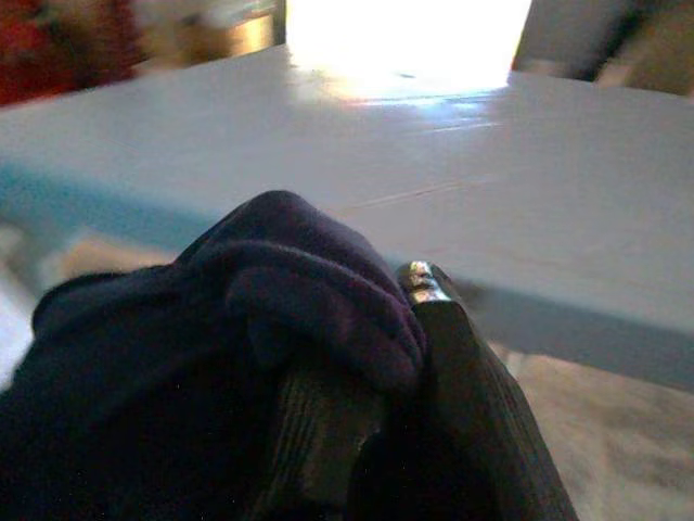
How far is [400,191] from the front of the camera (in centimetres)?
30.4

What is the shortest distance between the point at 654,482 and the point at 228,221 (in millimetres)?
1309

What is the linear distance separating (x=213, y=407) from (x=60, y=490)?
0.97 inches

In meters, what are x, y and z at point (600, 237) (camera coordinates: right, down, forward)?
(0.166, -0.013, 0.284)

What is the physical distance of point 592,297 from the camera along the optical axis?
0.226 metres

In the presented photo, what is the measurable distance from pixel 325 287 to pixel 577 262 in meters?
0.234

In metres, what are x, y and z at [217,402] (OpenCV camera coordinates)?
(-0.018, 0.021, 0.063)

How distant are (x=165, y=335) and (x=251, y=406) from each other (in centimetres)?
1.8

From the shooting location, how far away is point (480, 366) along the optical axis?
0.203 feet

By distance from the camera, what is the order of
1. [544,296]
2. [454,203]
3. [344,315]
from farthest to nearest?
[454,203], [544,296], [344,315]

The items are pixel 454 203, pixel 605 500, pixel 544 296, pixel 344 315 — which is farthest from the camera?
pixel 605 500

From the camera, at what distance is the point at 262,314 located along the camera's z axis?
0.204 feet

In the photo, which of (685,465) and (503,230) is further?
(685,465)

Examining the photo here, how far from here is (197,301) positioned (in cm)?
6.9

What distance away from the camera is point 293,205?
0.255 feet

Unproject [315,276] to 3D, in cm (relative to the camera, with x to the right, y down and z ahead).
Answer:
(-0.4, 0.3, 6.4)

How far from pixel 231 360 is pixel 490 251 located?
8.35 inches

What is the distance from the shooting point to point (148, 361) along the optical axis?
0.217ft

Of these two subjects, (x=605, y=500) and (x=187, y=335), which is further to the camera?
(x=605, y=500)

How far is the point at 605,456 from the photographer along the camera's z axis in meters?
1.071

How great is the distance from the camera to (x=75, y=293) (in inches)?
3.24

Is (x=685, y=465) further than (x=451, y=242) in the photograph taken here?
Yes

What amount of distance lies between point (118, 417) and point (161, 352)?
1.1cm
